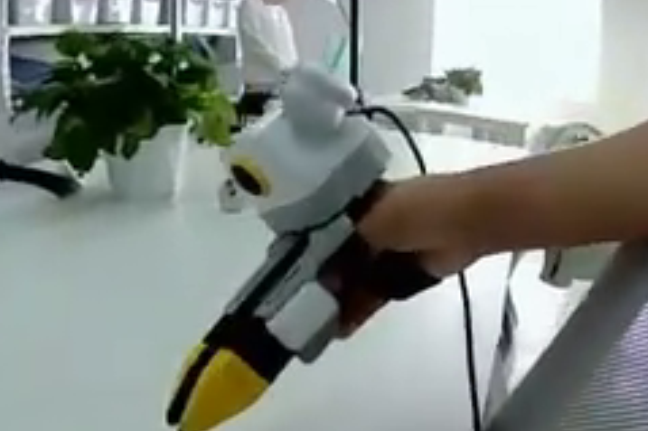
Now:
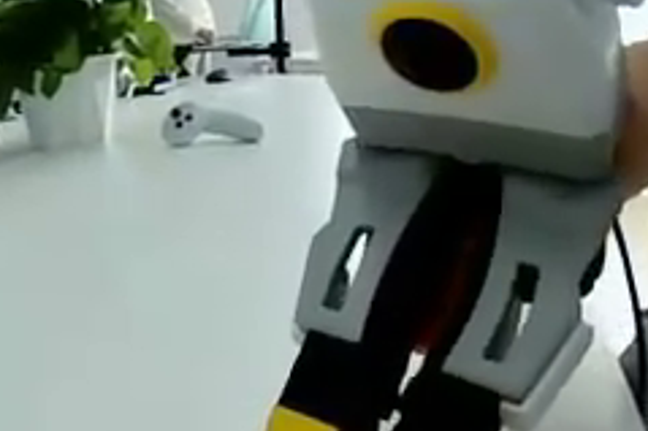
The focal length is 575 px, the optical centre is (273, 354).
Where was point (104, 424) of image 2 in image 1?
[126, 420]
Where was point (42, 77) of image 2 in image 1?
[122, 140]
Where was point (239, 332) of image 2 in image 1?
hidden
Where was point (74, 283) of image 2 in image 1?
[126, 327]
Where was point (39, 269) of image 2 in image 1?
[104, 314]
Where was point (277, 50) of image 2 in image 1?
hidden
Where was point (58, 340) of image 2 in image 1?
[109, 366]
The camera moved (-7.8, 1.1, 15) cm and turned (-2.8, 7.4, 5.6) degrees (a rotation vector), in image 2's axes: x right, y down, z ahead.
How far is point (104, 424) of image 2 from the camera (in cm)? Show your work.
Match in image 1: (126, 420)
Lens distortion: small
With the camera's turn undone = (126, 420) rotated by (2.8, -7.4, -5.6) degrees = (51, 412)
Disparity in x = 51 − 104 = -53 px
Pixels from centre = 51 − 273 = -222 px
Depth = (focal length × move right − pixels from centre × move ahead) / disparity = (575 × (-7.8) − (-222) × 15) / (-53) = (-4485 − (-3330)) / (-53) = -1155 / (-53) = 21.8 cm
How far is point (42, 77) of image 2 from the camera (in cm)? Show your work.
Match in image 1: (122, 140)
Lens distortion: too large to triangulate
Estimated depth ≈ 64.9 cm
